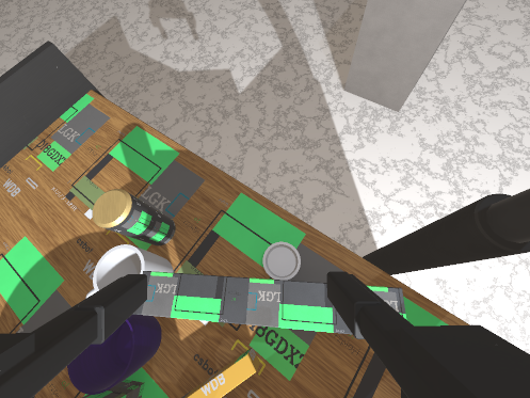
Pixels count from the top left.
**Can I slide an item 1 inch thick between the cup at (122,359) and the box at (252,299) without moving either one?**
yes

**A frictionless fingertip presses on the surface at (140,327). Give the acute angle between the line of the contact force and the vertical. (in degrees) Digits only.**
86

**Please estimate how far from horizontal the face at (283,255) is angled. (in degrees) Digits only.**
0

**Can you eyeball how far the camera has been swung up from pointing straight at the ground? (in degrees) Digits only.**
22

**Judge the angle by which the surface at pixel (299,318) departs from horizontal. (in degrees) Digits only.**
0

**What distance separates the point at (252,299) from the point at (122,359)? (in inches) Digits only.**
11

